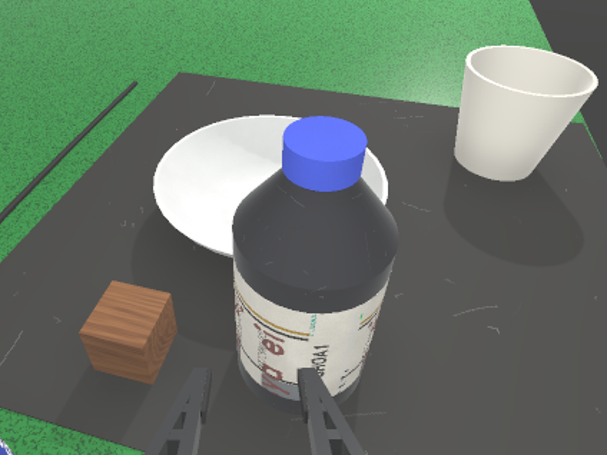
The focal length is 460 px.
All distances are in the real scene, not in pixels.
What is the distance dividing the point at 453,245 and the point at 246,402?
18.1 centimetres

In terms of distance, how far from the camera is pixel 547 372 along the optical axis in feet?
0.880

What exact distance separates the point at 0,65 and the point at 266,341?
0.516m

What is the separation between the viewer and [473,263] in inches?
12.71

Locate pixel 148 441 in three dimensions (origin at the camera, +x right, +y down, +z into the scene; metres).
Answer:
(-0.075, 0.102, 0.220)

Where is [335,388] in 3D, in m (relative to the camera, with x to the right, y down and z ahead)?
(0.014, 0.076, 0.226)

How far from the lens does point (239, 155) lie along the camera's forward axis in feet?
1.222

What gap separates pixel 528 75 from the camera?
39.9cm

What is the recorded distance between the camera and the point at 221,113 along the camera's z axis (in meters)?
0.447

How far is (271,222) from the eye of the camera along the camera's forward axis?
0.566ft

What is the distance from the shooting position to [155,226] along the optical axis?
1.066 feet

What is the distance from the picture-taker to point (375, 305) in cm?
19.6
